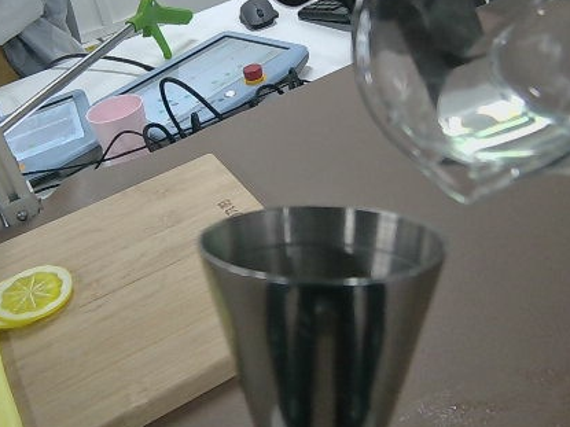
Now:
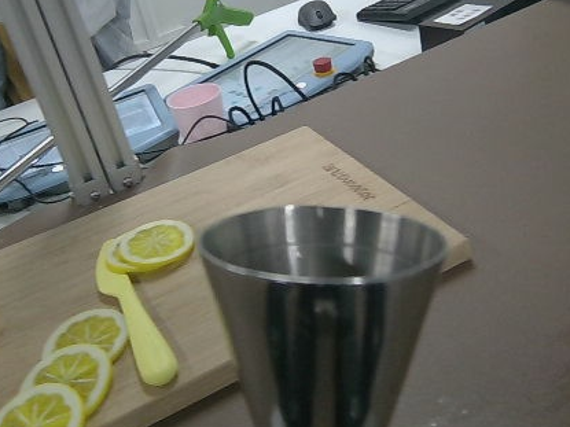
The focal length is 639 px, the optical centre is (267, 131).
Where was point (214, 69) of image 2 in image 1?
[147, 73]
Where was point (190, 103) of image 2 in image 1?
[110, 116]
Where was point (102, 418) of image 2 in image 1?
out of view
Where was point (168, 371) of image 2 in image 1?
out of view
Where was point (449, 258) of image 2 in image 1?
hidden
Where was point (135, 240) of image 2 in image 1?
[10, 291]
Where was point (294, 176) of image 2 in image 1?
[188, 213]
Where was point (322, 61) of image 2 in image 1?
[252, 68]
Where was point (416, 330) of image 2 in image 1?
on the gripper
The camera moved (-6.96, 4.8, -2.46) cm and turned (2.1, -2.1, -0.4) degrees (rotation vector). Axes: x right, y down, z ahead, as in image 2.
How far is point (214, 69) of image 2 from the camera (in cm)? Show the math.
Match in image 1: (147, 73)
Lens distortion: small
With the camera's turn undone = (147, 73) rotated by (-2.1, 2.1, 0.4) degrees = (172, 96)
Parallax in x = 172 - 214 = -42 px
Pixels from centre = 172 - 267 = -95 px
Depth = (focal length * move right - pixels from centre * move ahead) / parallax = (639 * (-6.96) - (-95) * (-2.46)) / (-42) = (-4447.44 - 233.7) / (-42) = -4681.14 / (-42) = 111.5 cm
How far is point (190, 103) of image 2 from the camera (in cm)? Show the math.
Match in image 1: (110, 116)
Lens distortion: small
With the camera's turn undone = (110, 116) rotated by (-2.1, 2.1, 0.4) degrees = (135, 138)
Parallax in x = 135 - 190 = -55 px
Pixels from centre = 135 - 267 = -132 px
Depth = (focal length * move right - pixels from centre * move ahead) / parallax = (639 * (-6.96) - (-132) * (-2.46)) / (-55) = (-4447.44 - 324.72) / (-55) = -4772.16 / (-55) = 86.8 cm
